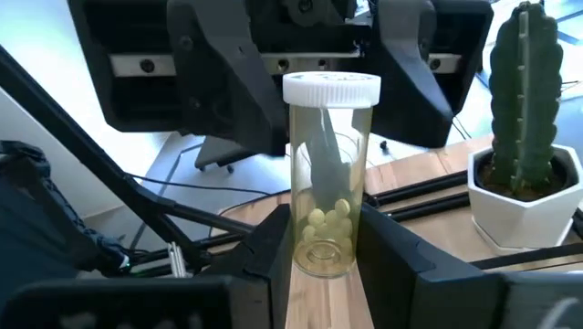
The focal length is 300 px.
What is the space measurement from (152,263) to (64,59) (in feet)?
9.162

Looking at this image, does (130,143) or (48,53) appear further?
(130,143)

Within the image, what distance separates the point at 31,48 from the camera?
2.427m

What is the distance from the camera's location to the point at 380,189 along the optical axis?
0.665m

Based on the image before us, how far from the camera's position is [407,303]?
0.207 feet

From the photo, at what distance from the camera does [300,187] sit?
0.089 meters

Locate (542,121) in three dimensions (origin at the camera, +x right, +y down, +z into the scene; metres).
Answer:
(0.302, -0.052, 0.346)

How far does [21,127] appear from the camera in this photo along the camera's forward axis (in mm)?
2305

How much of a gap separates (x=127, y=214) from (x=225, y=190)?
115.7 centimetres

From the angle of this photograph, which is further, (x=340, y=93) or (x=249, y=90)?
(x=249, y=90)

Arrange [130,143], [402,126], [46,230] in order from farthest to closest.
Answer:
[130,143], [46,230], [402,126]

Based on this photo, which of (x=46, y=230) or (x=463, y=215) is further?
(x=46, y=230)

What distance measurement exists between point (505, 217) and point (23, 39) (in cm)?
332.7

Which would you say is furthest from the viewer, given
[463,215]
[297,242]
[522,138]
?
[463,215]

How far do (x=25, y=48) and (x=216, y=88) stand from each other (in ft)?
10.548

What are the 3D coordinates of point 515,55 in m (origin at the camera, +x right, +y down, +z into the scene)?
(0.251, -0.122, 0.323)

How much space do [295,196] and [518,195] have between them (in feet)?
1.435

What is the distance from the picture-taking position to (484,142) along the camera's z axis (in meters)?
0.649

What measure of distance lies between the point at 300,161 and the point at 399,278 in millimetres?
40

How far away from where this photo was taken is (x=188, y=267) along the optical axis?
697mm

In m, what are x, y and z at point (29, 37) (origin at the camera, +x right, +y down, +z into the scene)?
(-2.136, -1.038, 2.435)

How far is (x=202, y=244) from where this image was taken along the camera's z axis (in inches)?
28.34

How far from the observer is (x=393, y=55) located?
4.49 inches
